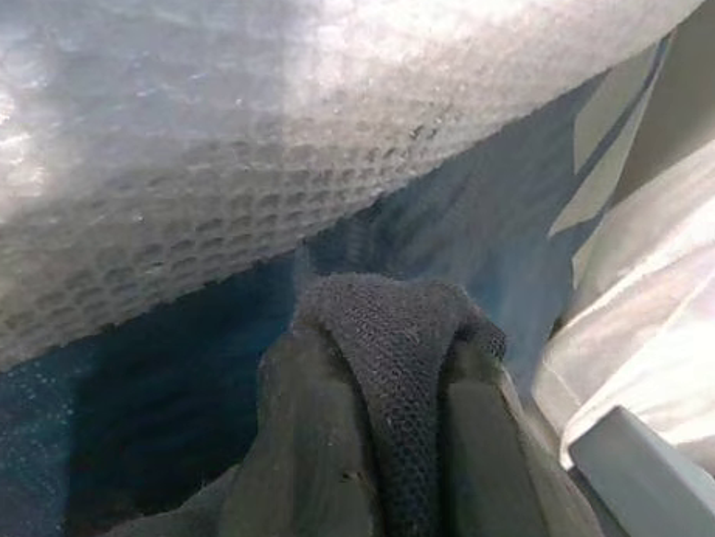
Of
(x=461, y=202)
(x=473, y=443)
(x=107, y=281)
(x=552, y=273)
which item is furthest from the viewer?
(x=552, y=273)

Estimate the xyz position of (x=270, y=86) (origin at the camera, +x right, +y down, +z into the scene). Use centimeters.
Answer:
(-1.8, -3.7, 12.8)

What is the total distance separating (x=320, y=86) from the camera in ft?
0.455

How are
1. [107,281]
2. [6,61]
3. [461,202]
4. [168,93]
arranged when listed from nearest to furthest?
[6,61], [168,93], [107,281], [461,202]

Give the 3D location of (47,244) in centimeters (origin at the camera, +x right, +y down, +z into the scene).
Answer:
(-6.3, -0.5, 12.5)

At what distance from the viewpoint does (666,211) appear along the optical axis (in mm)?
447

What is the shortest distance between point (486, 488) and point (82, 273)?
11.0 centimetres

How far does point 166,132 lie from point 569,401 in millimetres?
450

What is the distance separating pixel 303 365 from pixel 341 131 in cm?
9.3

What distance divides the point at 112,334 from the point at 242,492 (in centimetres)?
12.1

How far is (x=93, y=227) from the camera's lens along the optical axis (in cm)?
12.9

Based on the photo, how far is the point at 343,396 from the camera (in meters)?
0.071

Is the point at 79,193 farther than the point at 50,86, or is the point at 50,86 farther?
the point at 79,193

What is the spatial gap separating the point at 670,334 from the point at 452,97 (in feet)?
1.183

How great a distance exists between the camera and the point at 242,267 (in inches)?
7.29

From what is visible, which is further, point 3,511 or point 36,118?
point 3,511

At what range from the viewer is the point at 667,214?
0.447 metres

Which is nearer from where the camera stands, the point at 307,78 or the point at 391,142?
the point at 307,78

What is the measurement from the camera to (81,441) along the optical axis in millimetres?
213

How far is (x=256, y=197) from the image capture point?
158 mm

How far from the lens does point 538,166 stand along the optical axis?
31.0cm

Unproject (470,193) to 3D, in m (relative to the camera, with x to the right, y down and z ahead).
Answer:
(0.048, -0.032, 0.277)

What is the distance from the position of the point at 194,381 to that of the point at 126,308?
0.069m
